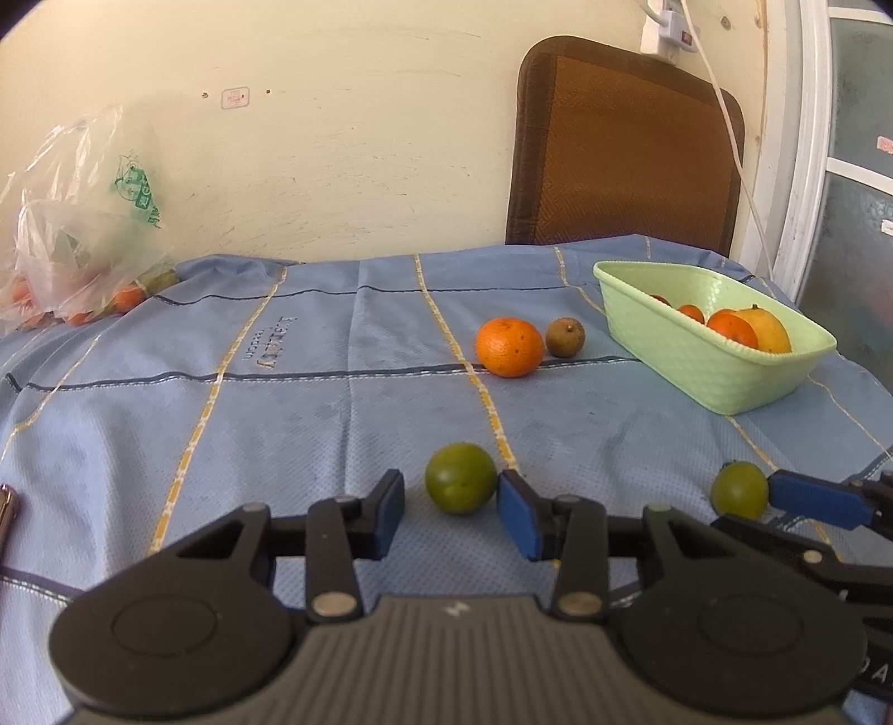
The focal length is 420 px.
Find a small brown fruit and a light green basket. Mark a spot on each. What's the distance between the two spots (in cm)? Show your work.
Small brown fruit: pixel (564, 337), depth ≈ 26.5 cm
Light green basket: pixel (659, 335), depth ≈ 24.6 cm
Offset across the image ≈ 6.1 cm
Depth offset = 26.5 - 24.6 = 1.9 cm
Straight-line distance = sqrt(offset across the image^2 + depth offset^2) = sqrt(6.1^2 + 1.9^2) = 6.4 cm
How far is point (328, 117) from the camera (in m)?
0.367
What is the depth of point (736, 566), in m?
0.059
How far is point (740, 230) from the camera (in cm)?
53.1
